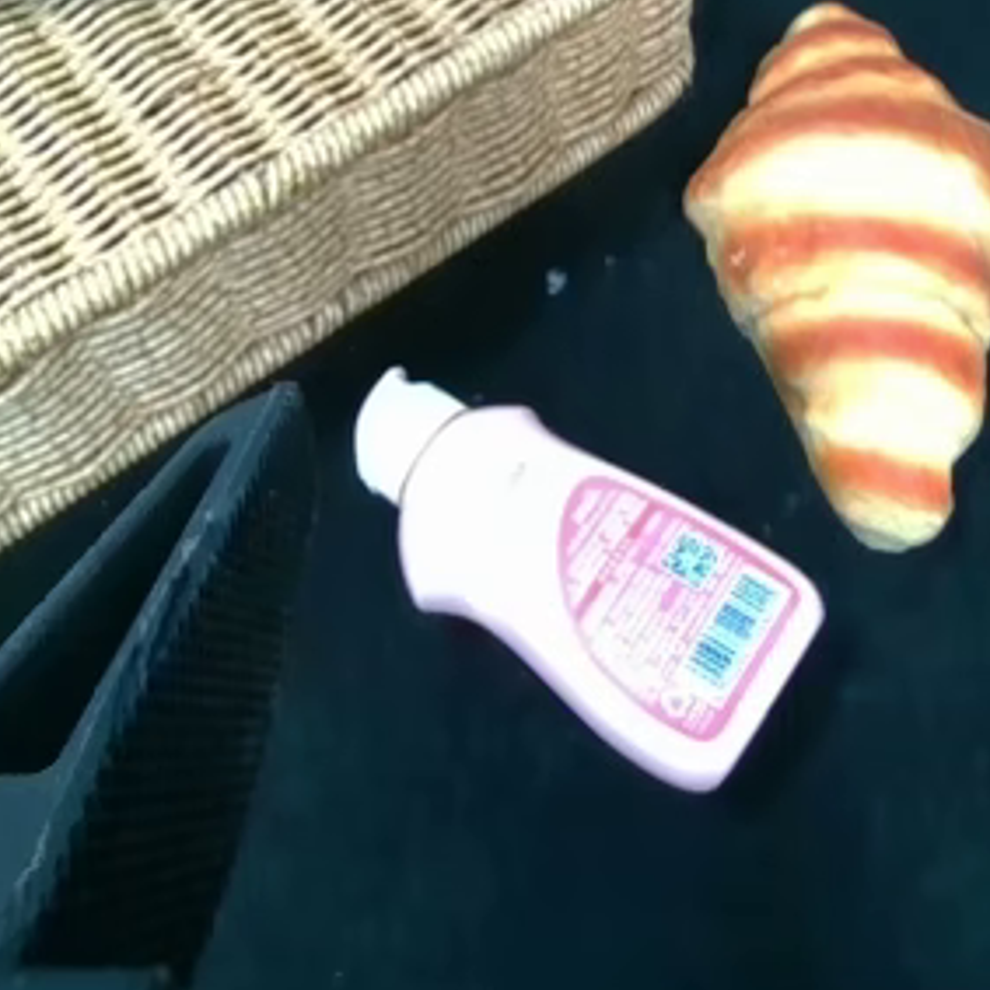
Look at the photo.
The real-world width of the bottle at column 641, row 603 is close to 4 centimeters.
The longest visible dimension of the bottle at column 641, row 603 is 11 centimeters.
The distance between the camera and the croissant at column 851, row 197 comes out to 26 centimeters.
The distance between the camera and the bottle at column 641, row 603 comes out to 24 centimeters.
